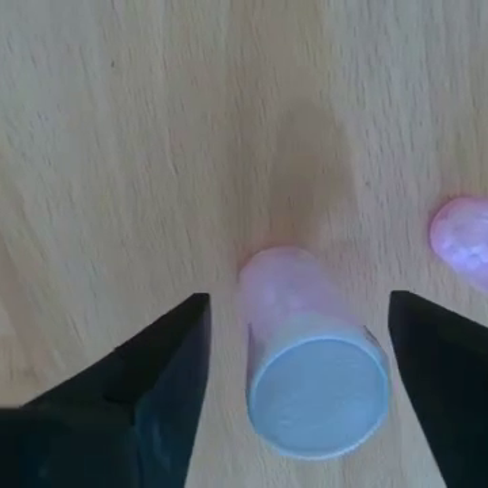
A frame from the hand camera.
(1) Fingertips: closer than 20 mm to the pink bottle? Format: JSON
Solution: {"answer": false}
